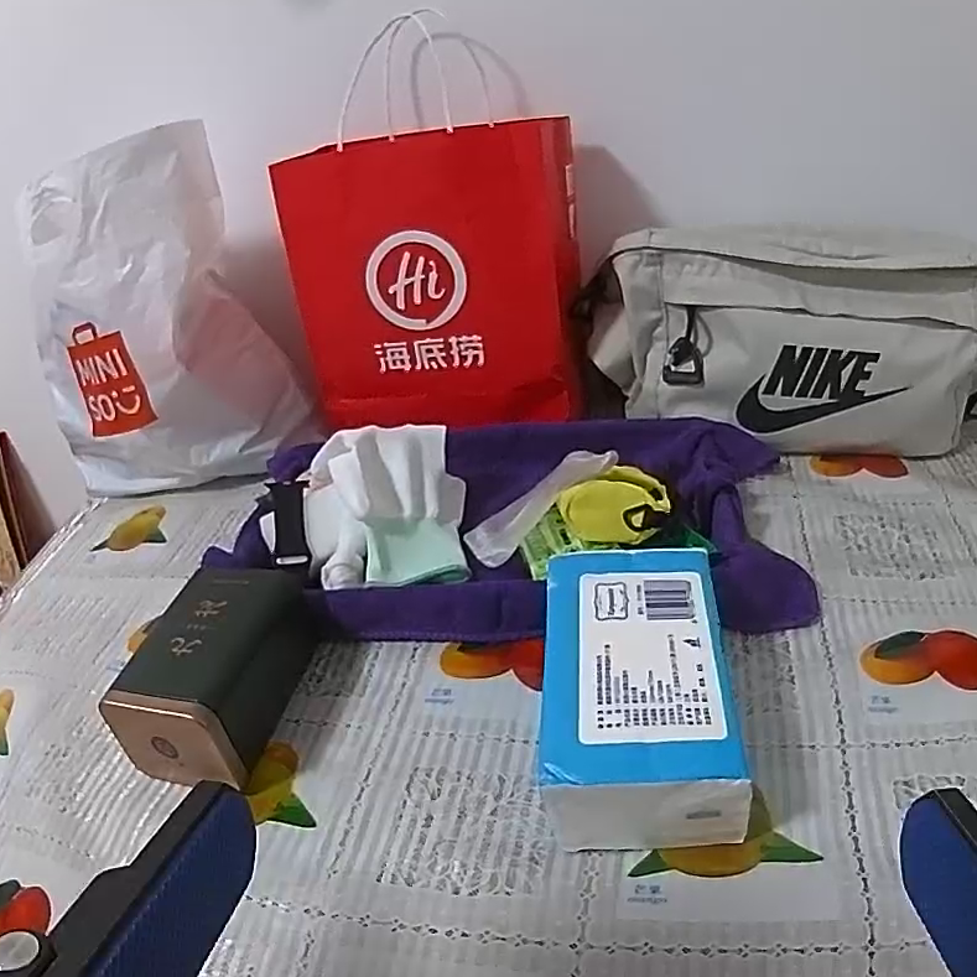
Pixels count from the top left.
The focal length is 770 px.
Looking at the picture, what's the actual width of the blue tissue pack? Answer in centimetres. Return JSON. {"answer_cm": 8.5}
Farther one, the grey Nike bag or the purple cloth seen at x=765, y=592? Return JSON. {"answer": "grey Nike bag"}
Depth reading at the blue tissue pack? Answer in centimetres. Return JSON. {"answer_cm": 31.3}
